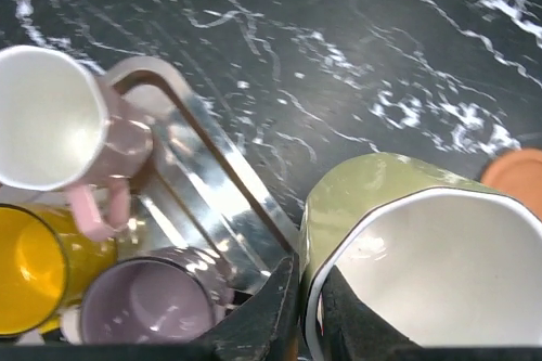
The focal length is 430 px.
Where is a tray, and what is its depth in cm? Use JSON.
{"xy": [199, 196], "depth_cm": 36.2}
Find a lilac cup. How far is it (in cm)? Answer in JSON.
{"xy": [168, 294], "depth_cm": 36.5}
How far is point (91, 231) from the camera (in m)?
0.261
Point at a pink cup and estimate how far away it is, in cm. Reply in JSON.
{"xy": [55, 129], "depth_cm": 29.9}
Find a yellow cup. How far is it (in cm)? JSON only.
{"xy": [38, 263], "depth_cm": 34.9}
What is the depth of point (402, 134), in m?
0.371
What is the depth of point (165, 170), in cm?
35.9
